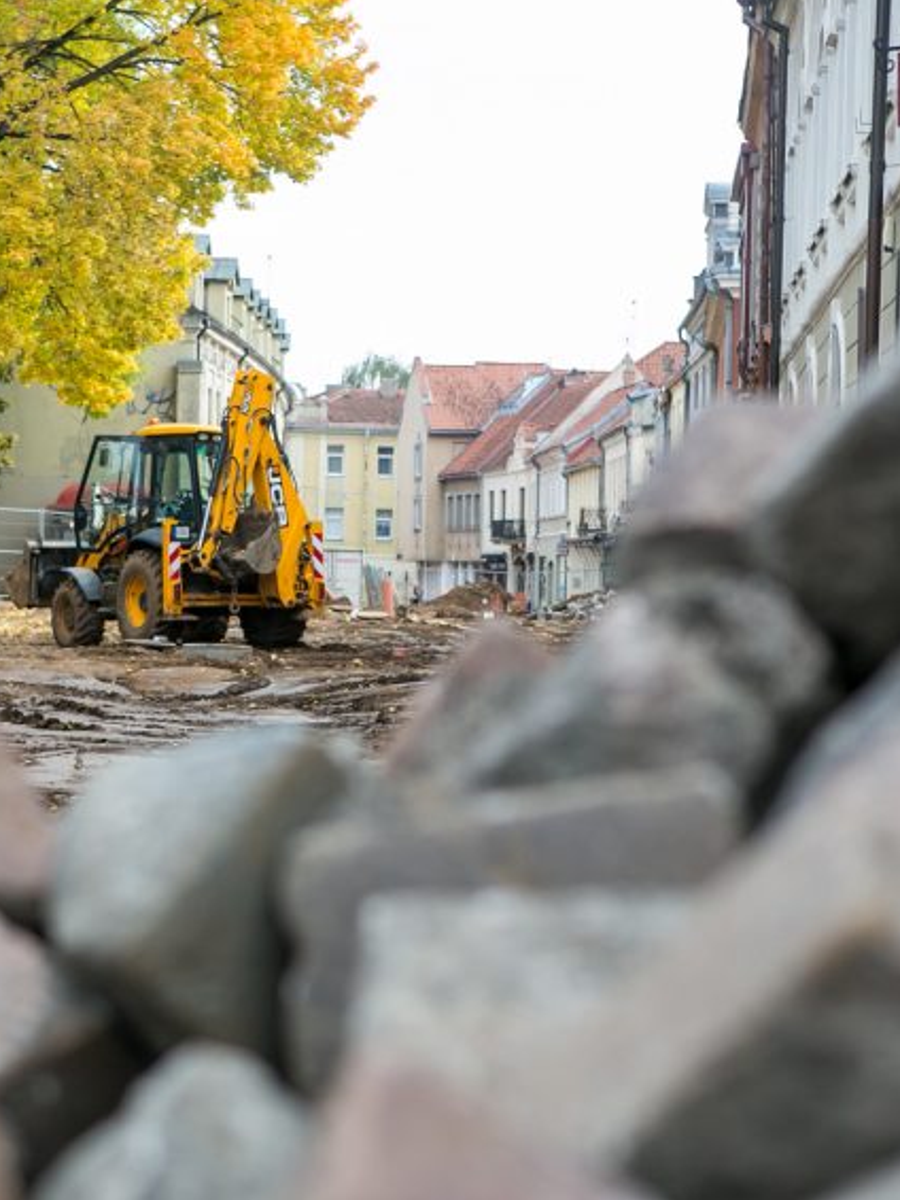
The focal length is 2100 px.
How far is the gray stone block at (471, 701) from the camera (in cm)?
257.8
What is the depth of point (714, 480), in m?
2.516
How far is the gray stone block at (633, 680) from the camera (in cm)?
225.2
